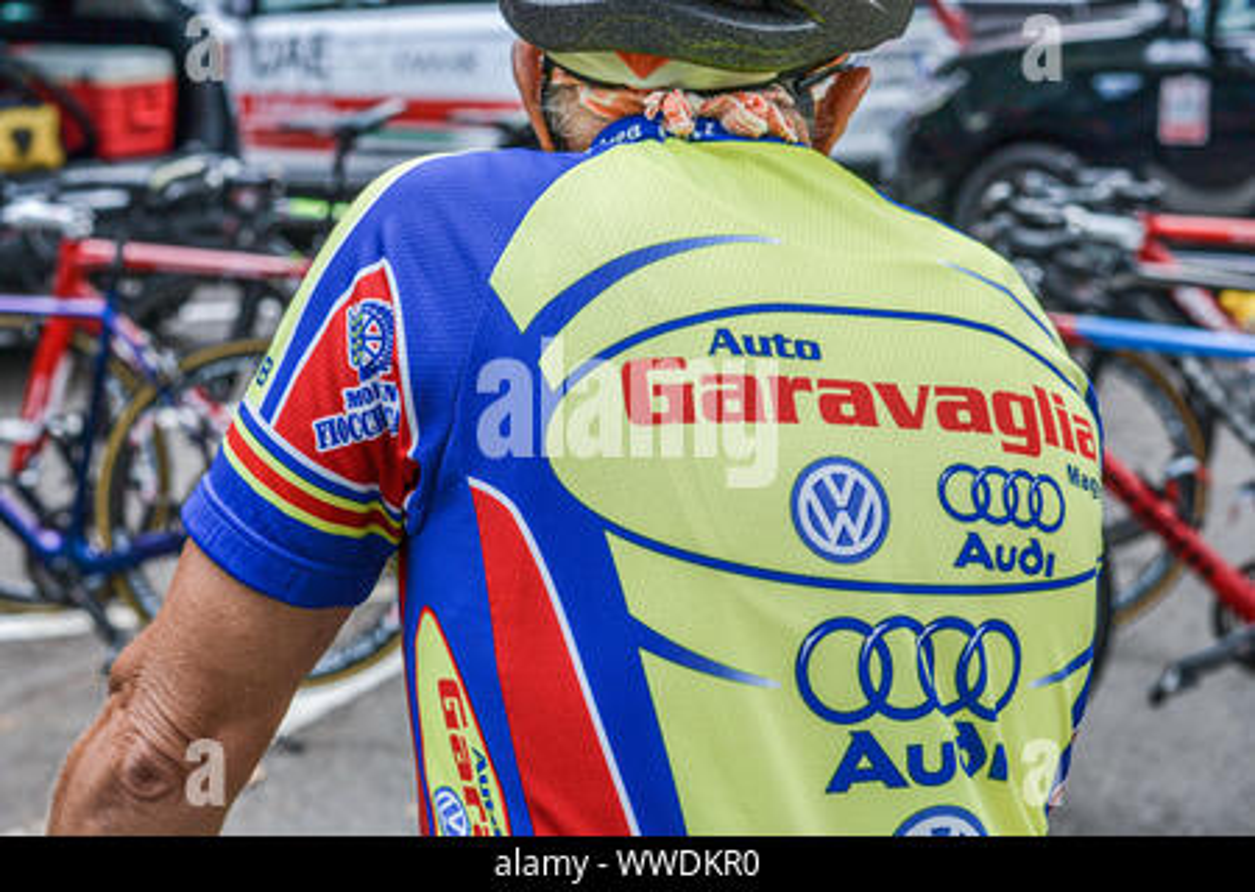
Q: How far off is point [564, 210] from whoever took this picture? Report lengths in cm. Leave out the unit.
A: 128.0
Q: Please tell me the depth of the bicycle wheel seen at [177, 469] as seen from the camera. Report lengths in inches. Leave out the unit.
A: 138.4
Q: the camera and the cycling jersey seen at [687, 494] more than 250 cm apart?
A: Nope
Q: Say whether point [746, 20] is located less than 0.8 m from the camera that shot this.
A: Nope
